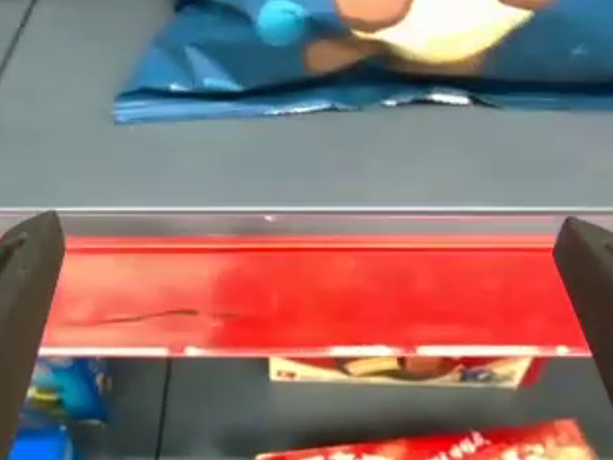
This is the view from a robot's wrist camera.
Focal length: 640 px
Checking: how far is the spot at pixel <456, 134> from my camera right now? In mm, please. 227
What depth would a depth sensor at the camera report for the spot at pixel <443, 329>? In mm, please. 212
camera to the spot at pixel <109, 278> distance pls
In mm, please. 200
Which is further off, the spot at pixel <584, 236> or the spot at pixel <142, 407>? spot at pixel <142, 407>
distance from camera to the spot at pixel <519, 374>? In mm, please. 613
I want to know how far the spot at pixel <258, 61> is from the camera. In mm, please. 216
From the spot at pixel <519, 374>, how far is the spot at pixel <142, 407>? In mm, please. 359
